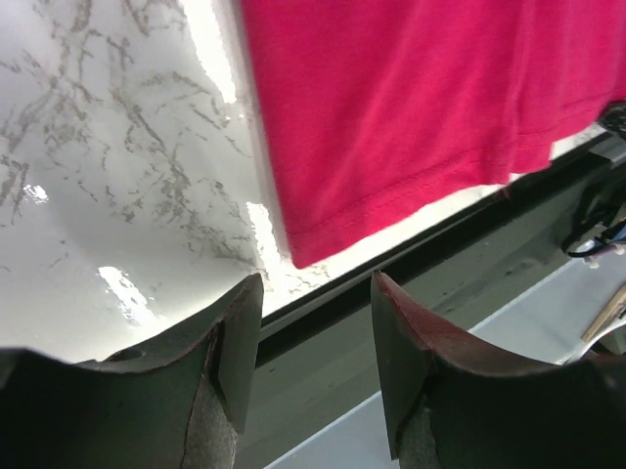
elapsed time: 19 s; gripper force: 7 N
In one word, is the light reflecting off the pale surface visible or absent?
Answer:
Visible
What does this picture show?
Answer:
A robot gripper's two dark fingers are near a bright pinkish-red cloth lying on a white marble-patterned surface.
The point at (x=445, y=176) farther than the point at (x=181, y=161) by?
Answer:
About 5.6cm.
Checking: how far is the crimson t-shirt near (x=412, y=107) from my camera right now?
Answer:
About 14.2cm.
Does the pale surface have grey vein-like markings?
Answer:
Yes, it does.
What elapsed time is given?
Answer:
19 seconds
